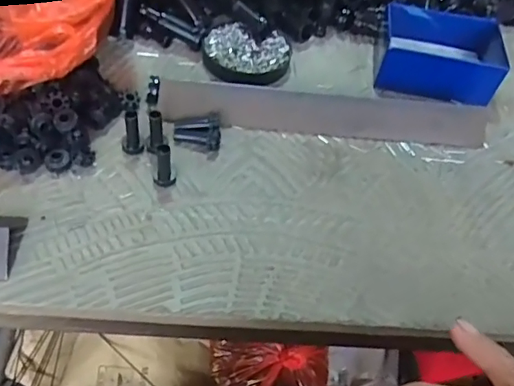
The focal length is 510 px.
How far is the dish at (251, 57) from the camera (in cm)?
49.9
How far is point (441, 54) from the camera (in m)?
0.469
